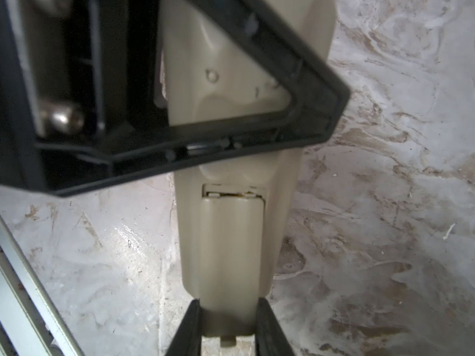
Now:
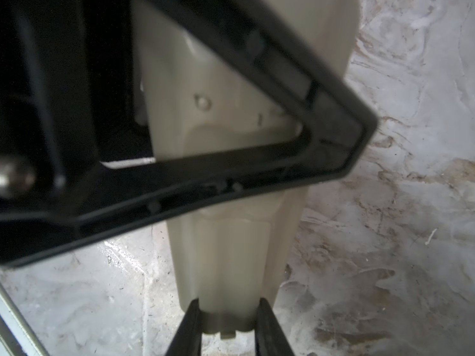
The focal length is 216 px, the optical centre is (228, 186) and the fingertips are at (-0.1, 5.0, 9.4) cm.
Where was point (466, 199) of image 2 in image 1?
out of view
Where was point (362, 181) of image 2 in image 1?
[377, 175]
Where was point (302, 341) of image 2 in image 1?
[316, 331]
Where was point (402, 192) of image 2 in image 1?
[418, 186]
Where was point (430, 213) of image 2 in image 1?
[447, 207]
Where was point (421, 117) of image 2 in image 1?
[437, 113]
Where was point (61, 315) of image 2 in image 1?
[83, 295]
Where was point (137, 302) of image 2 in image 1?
[154, 285]
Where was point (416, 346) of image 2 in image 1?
[435, 342]
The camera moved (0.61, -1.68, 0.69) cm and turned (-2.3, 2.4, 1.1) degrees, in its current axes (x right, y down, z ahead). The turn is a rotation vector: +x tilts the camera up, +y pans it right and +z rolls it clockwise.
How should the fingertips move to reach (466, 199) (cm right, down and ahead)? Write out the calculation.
In image 1: out of view, so can't triangulate
Estimated depth ~ 20.5 cm
Right of the camera ~ 22.7 cm
Down from the camera ~ 1.1 cm
From the fingertips = (right, down, depth) - fingertips = (22.7, 1.1, 20.5) - (-0.1, 5.0, 9.4) = (22.8, -3.9, 11.1) cm
Between the fingers? no
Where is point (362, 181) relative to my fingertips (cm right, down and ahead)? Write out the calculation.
In image 1: (377, 175)
Lens distortion: small
Without the rotation = (377, 175) rotated by (2.3, -2.4, -1.1) degrees = (364, 164)
Disparity in y = 164 - 181 = -17 px
Pixels from centre = 164 - 186 = -22 px
Depth = (focal length * move down - pixels from centre * move ahead) / disparity = (216 * (-1.68) - (-22) * 0.69) / (-17) = (-362.88 - (-15.18)) / (-17) = -347.7 / (-17) = 20.5 cm
Right of the camera = (x - centre x) * depth / focal length = (362 - 228) * 20.5 / 216 = 12.7 cm
Down from the camera = (y - centre y) * depth / focal length = (181 - 186) * 20.5 / 216 = -0.5 cm
From the fingertips = (right, down, depth) - fingertips = (12.7, -0.5, 20.5) - (-0.1, 5.0, 9.4) = (12.8, -5.5, 11.1) cm
Between the fingers? no
